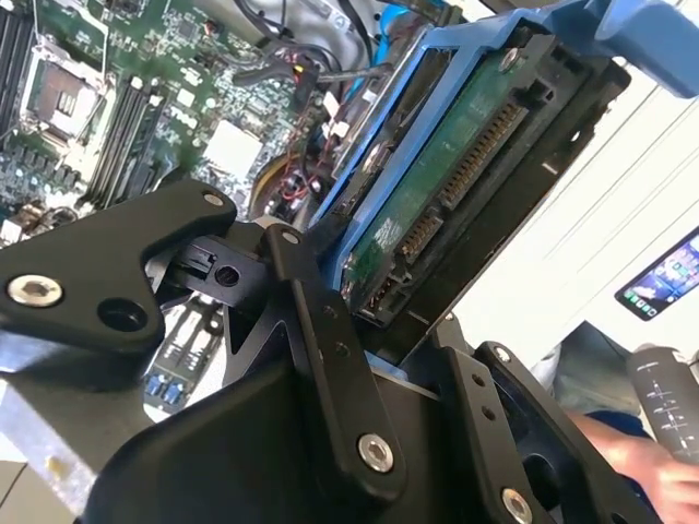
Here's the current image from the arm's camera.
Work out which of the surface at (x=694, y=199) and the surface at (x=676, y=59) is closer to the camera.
the surface at (x=676, y=59)
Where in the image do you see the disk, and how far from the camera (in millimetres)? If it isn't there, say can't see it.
(x=437, y=197), 106 millimeters
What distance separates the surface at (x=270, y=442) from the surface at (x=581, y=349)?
1062 millimeters
